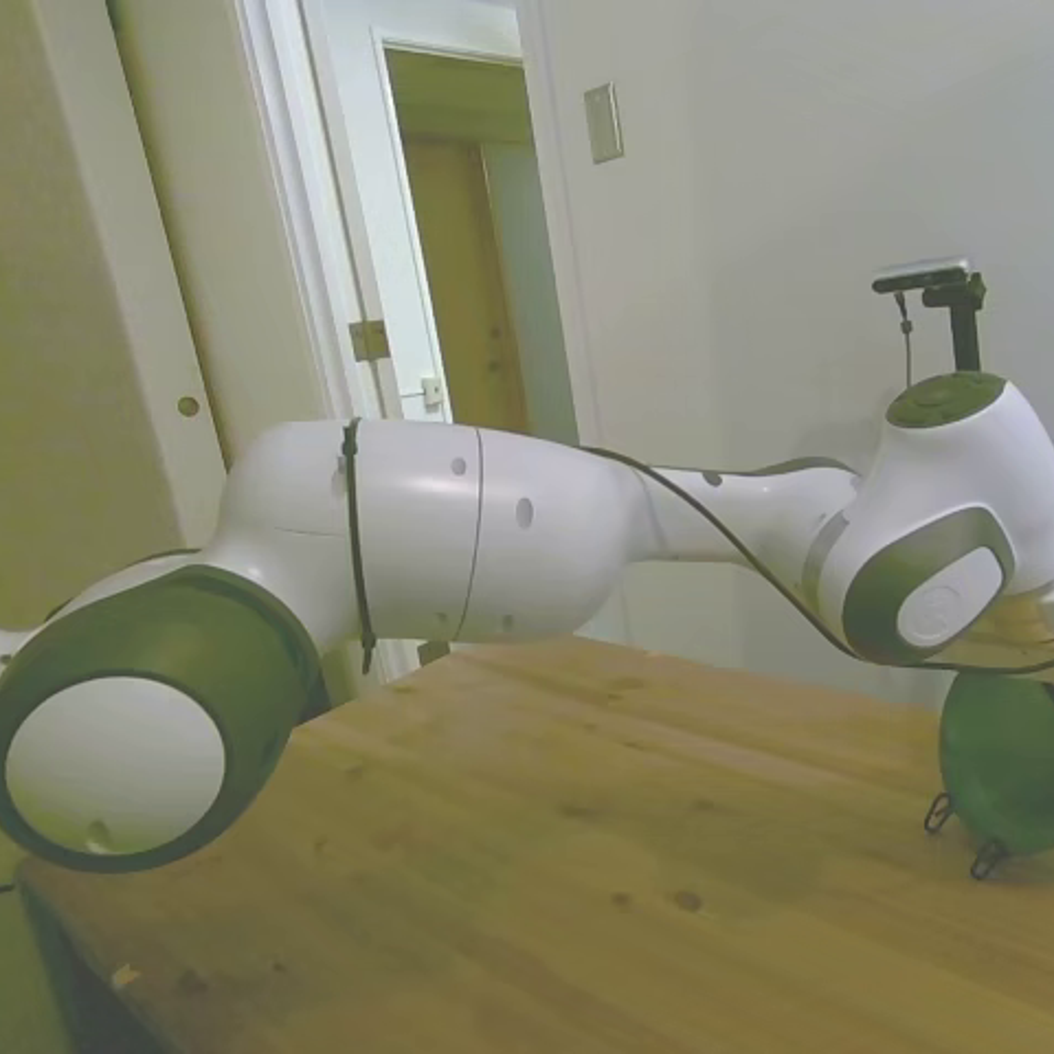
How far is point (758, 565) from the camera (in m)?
0.588
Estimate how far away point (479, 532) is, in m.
0.392
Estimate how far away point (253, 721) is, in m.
0.333
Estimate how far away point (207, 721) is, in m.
0.320
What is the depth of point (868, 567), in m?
0.481
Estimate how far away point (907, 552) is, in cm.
47.8
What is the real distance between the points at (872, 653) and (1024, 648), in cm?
17.2
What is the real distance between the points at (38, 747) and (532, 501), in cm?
20.9
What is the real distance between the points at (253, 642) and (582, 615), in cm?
15.8
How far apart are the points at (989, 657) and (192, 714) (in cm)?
52.9
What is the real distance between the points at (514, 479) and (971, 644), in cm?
39.8
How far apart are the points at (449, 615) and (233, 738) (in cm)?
10.8
